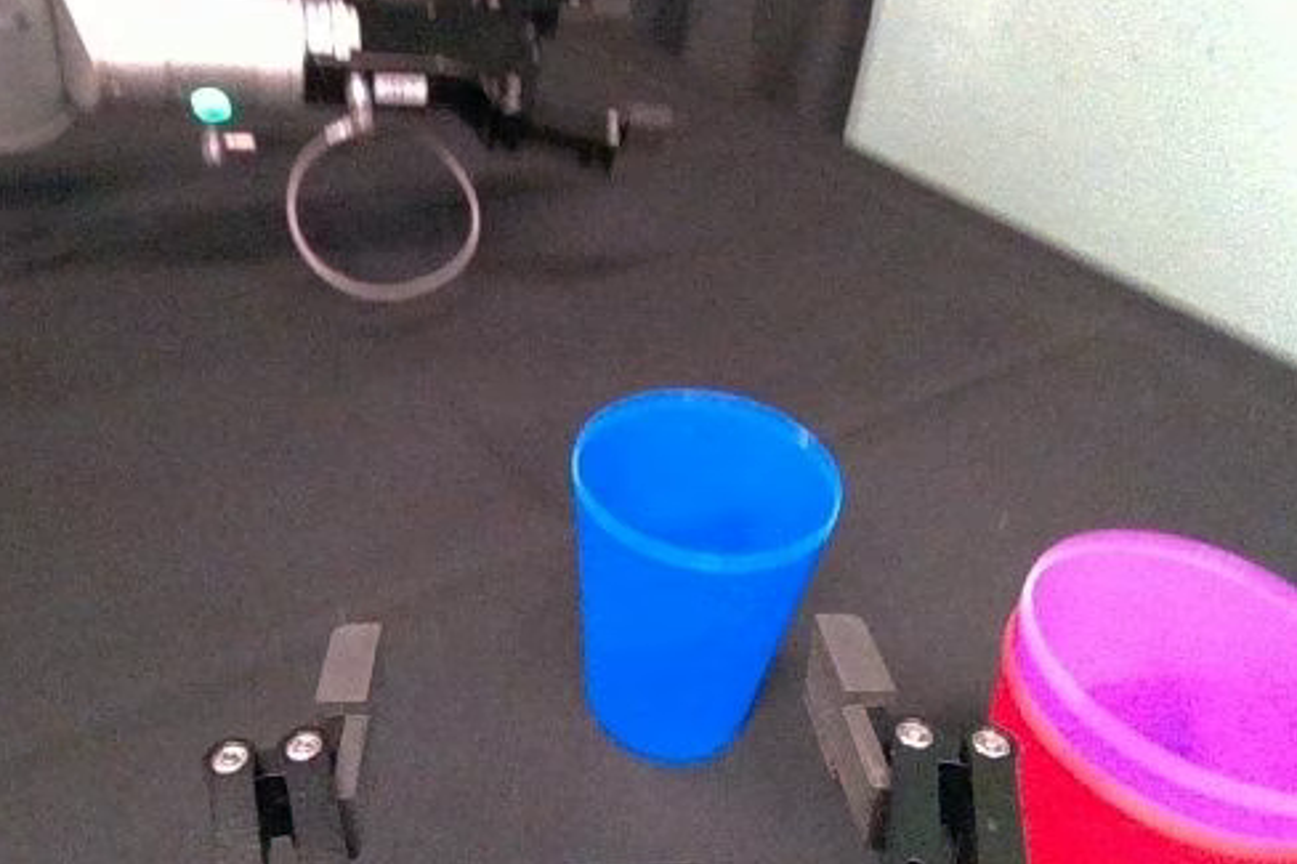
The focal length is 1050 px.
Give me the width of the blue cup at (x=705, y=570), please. Approx. 55 millimetres
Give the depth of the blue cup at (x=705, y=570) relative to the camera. Approx. 224 millimetres
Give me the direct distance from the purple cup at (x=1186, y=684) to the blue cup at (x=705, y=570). Approx. 108 millimetres
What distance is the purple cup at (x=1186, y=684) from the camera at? Approx. 225 millimetres
